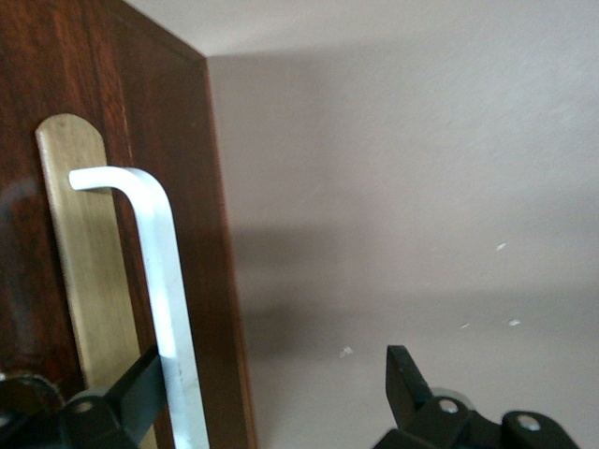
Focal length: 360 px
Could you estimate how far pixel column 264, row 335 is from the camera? 29.5 centimetres.
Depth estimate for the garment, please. Garment not visible.
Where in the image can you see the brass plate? column 89, row 271
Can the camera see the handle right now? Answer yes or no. Yes.
